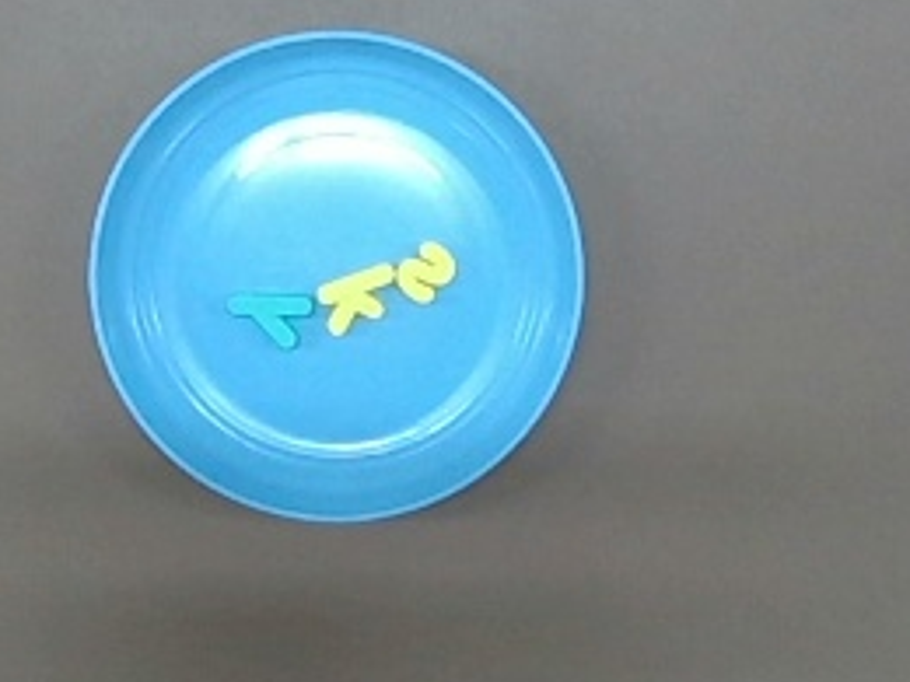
The blue plate located at (334, 260) is approximately 20 centimetres in width.
The photo places the blue plate located at (334, 260) at a depth of 56 centimetres.
